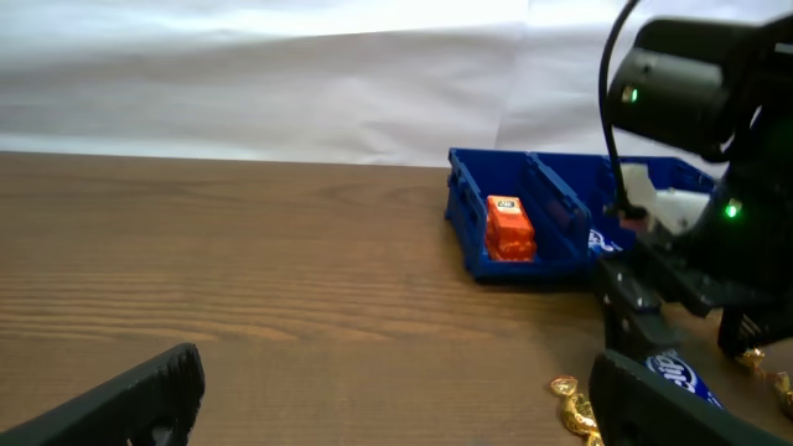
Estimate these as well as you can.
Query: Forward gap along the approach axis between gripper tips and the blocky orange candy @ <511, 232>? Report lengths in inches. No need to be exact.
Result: About 12 inches.
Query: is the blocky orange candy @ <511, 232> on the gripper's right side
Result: Yes.
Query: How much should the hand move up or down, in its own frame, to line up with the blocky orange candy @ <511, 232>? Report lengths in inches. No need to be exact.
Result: Down by 5 inches.
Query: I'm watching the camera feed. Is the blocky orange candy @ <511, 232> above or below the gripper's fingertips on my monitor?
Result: Above.
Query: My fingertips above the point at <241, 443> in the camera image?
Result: Yes.
